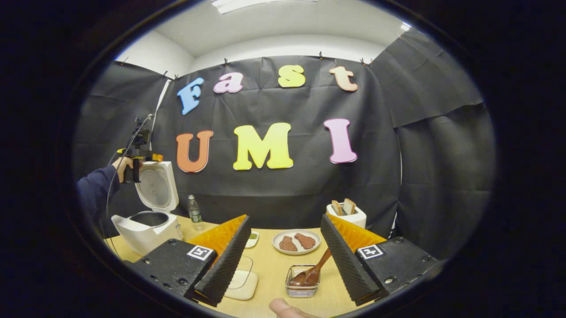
How far is pixel (305,77) from where the picture was taken? (in metres) Use a full sentence.
Pixel (305,77) lies at roughly 0.857 m from the camera.

Estimate, in the real 3D scene, the distance from pixel (251,171) to pixel (325,148). (in metres) Use a full sentence.
The segment joining pixel (251,171) and pixel (325,148) has a length of 0.459 m.

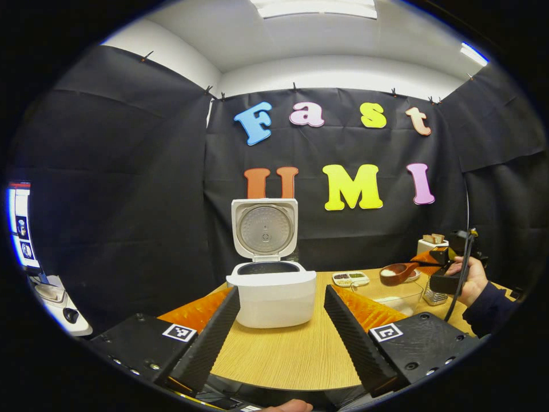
How far is pixel (397,114) from where the picture was taken? (in metres) Use a full sentence.
Pixel (397,114) lies at roughly 0.844 m from the camera.

Estimate, in the real 3D scene, the distance from pixel (279,322) to pixel (180,233). (in metres) Use a full sentence.
The segment joining pixel (279,322) and pixel (180,233) has a length of 0.695 m.

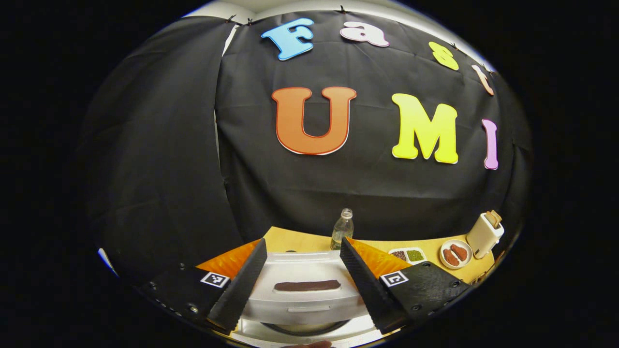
How far is pixel (214,152) from where the picture was taken? (in metres) Use a full sentence.
Pixel (214,152) lies at roughly 0.533 m from the camera.

Estimate, in the real 3D scene, the distance from pixel (214,152) to pixel (294,197). (in metres) Use a full sentence.
The segment joining pixel (214,152) and pixel (294,197) has a length of 0.385 m.

